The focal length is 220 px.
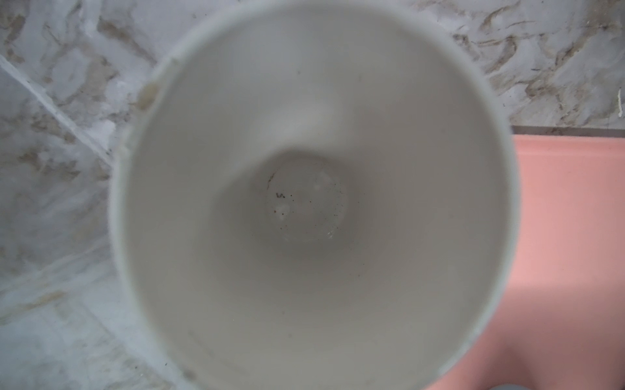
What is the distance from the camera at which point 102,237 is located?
147mm

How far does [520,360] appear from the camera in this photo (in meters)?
0.158

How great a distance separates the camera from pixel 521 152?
15.2 cm

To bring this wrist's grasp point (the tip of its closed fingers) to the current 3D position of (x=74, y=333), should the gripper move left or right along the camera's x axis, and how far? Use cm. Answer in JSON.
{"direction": "left", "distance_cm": 15.9}

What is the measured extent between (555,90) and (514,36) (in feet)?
0.153

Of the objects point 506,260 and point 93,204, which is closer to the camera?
point 506,260

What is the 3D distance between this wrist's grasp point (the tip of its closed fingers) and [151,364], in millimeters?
134

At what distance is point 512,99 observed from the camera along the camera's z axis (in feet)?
0.507

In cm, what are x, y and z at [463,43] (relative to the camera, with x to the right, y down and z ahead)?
(10.8, -10.6, 15.2)

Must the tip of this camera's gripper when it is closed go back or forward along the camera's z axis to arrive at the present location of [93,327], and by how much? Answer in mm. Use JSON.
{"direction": "forward", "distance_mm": 55}

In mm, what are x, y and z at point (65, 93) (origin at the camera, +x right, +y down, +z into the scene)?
(-159, -69, 143)

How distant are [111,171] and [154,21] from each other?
96 mm

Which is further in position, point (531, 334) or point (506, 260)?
point (531, 334)

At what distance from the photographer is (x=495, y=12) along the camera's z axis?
5.99 inches

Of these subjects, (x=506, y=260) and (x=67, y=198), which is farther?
(x=67, y=198)

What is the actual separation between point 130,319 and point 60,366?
5.7 centimetres

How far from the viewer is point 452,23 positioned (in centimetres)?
15.1

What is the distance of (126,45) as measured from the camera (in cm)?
14.4

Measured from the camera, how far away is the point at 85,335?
0.149 meters

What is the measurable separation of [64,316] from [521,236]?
1.055ft

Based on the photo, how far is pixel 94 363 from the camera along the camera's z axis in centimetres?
15.0

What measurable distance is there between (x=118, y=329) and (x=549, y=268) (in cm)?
30.7

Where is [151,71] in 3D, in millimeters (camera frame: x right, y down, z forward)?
(-104, -83, 145)

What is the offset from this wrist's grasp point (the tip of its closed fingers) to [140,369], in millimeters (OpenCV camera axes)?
(-116, 55, 58)

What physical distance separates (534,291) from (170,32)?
0.303m
